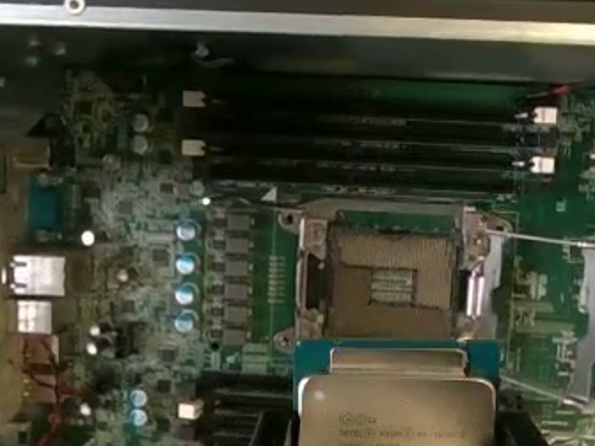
The socket at pixel <391, 270> sits 0.31 metres from the camera.
The real-world distance between the socket at pixel <391, 270> and pixel <547, 356> is approximately 0.08 metres.
The straight-line distance between pixel <261, 169> and pixel <146, 143> is 0.05 metres.
Pixel <96, 194> and pixel <475, 73> are 0.18 metres apart.
